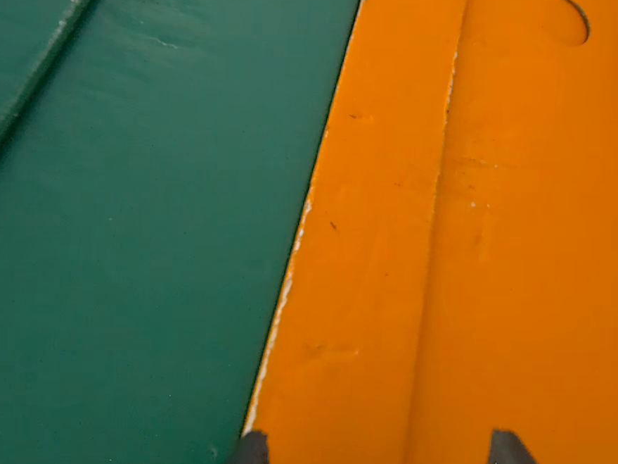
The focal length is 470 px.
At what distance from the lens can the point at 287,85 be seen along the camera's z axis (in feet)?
0.509

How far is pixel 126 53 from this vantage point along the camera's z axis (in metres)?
0.151

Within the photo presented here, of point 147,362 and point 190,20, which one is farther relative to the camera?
point 190,20

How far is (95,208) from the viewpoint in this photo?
0.453 ft

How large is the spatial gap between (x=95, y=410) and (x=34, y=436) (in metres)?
0.012

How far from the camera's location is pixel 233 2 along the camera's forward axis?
161 millimetres

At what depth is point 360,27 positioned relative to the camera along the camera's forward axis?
16.0 centimetres

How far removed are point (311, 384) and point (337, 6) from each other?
0.119m

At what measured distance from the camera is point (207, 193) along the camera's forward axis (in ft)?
0.469

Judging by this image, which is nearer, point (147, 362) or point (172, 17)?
point (147, 362)

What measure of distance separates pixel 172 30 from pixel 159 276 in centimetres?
7.3

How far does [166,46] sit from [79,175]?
45mm

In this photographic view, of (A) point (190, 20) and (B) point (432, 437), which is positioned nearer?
(B) point (432, 437)

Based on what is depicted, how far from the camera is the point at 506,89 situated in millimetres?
163

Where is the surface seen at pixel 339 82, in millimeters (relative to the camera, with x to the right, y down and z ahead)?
(11, -47, 155)

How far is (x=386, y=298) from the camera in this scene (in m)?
0.136

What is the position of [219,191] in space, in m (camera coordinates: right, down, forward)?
(-0.025, -0.011, 0.144)

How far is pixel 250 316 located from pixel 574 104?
13.8 cm

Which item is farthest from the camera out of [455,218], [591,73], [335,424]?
[591,73]

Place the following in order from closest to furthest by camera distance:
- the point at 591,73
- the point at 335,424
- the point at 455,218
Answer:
the point at 335,424 < the point at 455,218 < the point at 591,73

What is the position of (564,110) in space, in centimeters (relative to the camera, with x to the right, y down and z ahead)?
(9.8, -4.3, 16.4)

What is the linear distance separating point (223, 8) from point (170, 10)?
0.054ft

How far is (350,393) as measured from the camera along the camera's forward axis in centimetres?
12.9
